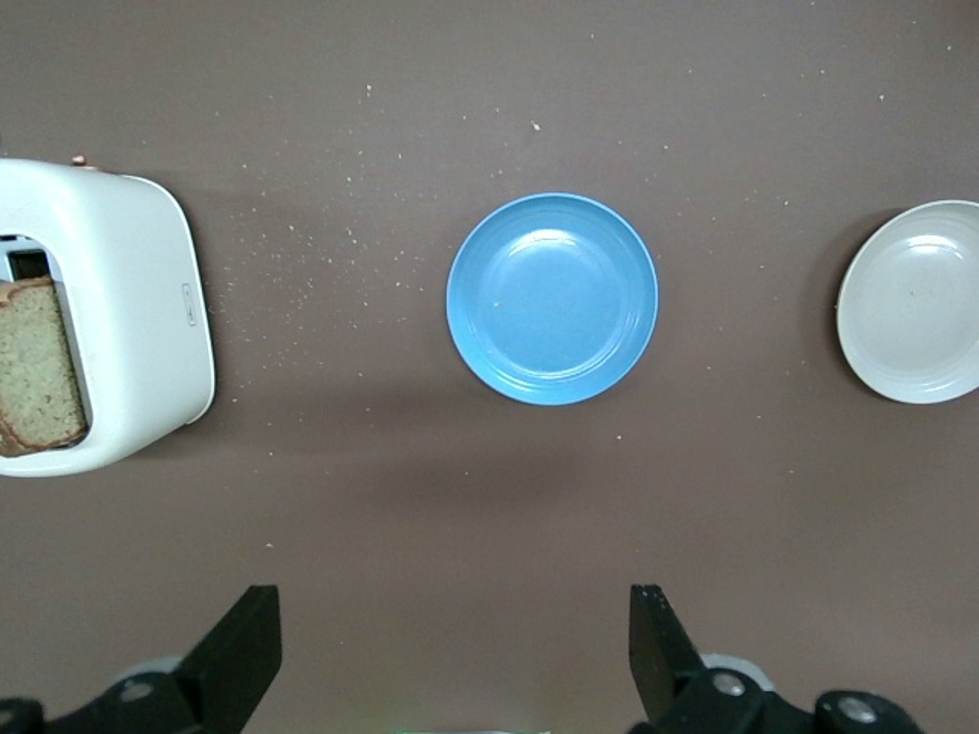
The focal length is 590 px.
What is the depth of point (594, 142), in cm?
55.1
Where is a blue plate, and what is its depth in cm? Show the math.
Location: (552, 298)
Opposite edges: (552, 193), (552, 404)
Apparent span = 404 - 193 = 211 px
True span ≈ 19.8 cm
Distance from the camera = focal length × true span / apparent span = 590 × 19.8 / 211 = 55.4 cm
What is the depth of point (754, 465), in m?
0.624
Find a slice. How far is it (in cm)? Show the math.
Location: (42, 416)
Opposite edges: (43, 277), (43, 450)
Apparent span = 450 - 277 = 173 px
True span ≈ 11.6 cm
Distance from the camera = focal length × true span / apparent span = 590 × 11.6 / 173 = 39.6 cm
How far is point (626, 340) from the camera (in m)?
0.575
